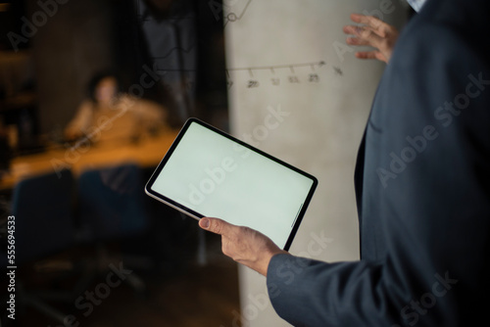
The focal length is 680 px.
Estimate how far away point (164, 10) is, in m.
1.228
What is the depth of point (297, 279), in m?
0.890
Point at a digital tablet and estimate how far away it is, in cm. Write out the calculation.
Position in the image: (231, 183)
Edge pixels: (163, 160), (306, 209)
Size in the image = √((306 - 163)² + (209 - 160)²) = 151 px
True size ≈ 23.0 cm
Distance = focal length × true size / size in the image = 680 × 23.0 / 151 = 103.6 cm
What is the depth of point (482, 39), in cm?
80.2
